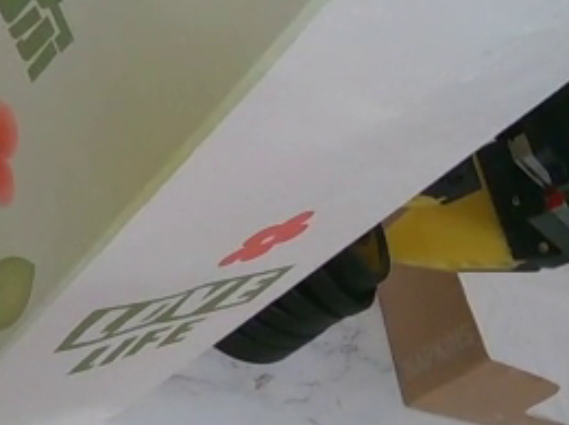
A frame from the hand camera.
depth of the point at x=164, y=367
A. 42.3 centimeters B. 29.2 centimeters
B.
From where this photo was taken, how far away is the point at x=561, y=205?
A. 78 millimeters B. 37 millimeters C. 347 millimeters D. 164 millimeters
C.
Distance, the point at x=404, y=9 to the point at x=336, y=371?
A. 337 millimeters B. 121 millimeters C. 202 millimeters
A.
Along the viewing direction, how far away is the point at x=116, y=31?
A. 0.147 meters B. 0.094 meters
A.
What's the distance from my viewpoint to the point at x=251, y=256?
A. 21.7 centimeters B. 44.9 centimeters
A.
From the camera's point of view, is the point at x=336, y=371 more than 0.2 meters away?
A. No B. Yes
B.
